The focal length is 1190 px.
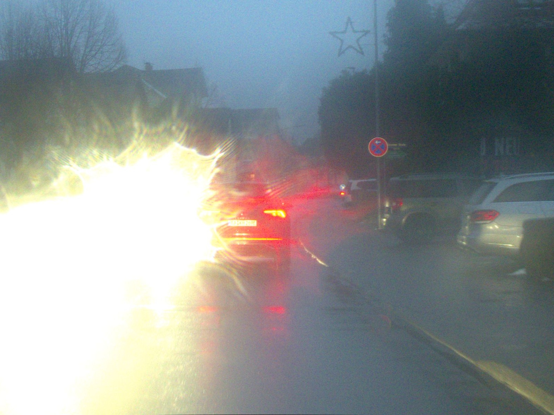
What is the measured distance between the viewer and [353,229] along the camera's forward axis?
37.1 metres

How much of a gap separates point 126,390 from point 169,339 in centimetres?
315

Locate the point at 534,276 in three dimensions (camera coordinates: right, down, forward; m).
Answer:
(3.85, 1.02, 17.82)

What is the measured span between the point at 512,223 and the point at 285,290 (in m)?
4.47

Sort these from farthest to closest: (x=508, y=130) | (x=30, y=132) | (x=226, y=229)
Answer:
1. (x=30, y=132)
2. (x=508, y=130)
3. (x=226, y=229)

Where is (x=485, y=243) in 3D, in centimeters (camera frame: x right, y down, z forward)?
(323, 55, 1844)

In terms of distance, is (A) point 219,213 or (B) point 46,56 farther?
(B) point 46,56

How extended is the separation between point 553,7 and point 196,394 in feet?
84.7

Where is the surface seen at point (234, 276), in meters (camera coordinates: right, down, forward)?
(-0.76, 1.21, 20.91)

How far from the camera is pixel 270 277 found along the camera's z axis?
2100 centimetres

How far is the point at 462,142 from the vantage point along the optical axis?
3707 cm

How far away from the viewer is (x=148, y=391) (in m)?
8.71

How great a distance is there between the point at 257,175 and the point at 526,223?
499 centimetres

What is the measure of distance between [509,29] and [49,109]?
19545 millimetres

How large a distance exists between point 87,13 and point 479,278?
43.7 meters

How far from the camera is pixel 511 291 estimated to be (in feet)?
60.2

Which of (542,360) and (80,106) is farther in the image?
(80,106)

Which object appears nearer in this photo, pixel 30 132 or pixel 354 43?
pixel 354 43

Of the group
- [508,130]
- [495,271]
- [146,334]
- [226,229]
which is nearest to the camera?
[146,334]

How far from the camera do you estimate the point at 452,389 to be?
894 centimetres

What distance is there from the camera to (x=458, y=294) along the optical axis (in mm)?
15777

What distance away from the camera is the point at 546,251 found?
17320 mm

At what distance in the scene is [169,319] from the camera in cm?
1391
